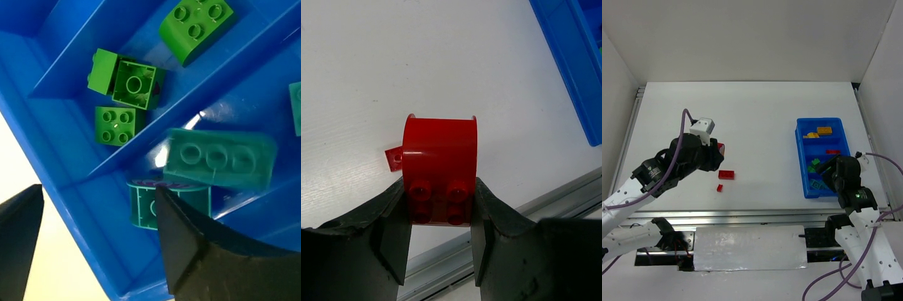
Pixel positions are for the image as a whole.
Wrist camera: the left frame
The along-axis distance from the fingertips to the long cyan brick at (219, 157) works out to three centimetres.
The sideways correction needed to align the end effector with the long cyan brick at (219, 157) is seven centimetres right.
